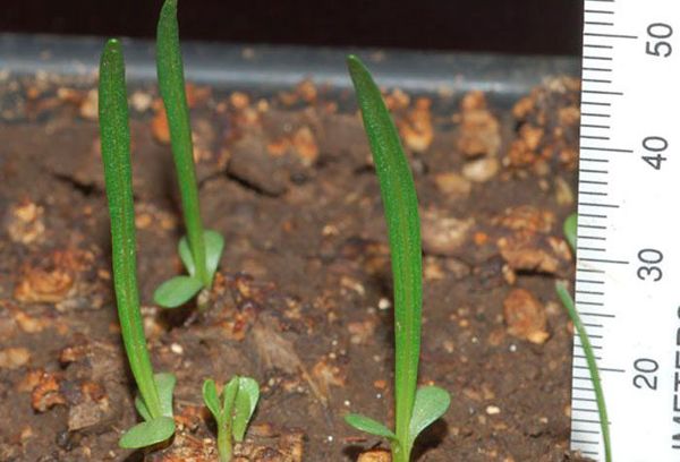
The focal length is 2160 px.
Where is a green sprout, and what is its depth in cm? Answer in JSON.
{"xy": [126, 254], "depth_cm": 19.2}
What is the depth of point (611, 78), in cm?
18.9
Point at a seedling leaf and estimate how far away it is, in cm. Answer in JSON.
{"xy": [398, 242], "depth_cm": 18.6}
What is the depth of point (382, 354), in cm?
21.4
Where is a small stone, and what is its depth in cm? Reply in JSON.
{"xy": [477, 128], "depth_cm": 24.3}
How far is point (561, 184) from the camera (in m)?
0.235
